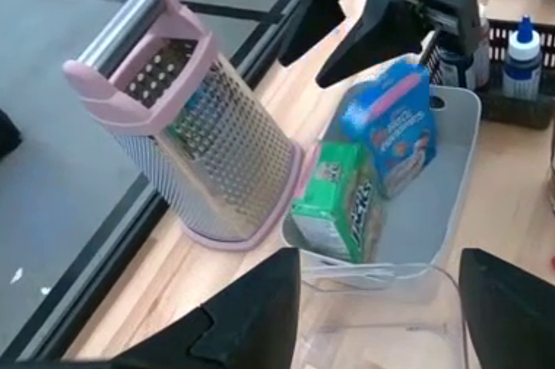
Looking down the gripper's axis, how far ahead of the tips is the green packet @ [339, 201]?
about 24.5 centimetres
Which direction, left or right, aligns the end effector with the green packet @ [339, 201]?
left
